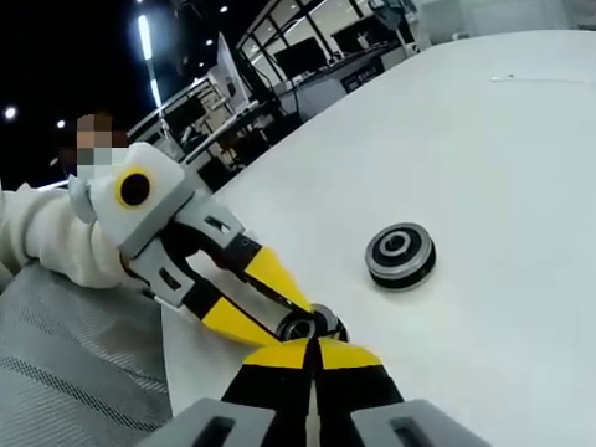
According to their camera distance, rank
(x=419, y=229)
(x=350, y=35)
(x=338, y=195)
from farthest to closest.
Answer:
(x=350, y=35)
(x=338, y=195)
(x=419, y=229)

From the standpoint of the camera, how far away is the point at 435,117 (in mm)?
290

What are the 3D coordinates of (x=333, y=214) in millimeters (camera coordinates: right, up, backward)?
(34, 9, -251)

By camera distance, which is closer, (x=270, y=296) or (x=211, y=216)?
(x=270, y=296)

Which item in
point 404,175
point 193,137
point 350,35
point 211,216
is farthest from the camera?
point 193,137

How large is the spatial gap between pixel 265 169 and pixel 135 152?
37.0 centimetres

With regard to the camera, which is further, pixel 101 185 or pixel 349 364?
pixel 101 185

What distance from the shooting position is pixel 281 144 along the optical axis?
60.6 centimetres

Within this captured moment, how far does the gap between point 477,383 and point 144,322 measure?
33.4 cm

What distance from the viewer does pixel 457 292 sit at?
121 mm

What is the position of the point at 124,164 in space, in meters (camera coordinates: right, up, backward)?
(-0.113, 0.037, -0.141)

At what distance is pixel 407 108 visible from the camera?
14.27 inches

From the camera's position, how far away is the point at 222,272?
0.924 feet

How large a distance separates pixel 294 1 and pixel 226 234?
4.795 m

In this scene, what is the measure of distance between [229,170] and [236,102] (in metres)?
3.235

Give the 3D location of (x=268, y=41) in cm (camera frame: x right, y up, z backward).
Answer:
(-61.1, 364.9, -435.8)

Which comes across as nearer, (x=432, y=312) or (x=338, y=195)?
(x=432, y=312)

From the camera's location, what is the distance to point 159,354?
24.4cm

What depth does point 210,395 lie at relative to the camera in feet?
0.500

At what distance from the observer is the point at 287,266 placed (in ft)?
0.742

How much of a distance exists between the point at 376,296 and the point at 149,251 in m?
0.162

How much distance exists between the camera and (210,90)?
4.863 meters

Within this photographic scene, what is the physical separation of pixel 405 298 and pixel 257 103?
703 millimetres
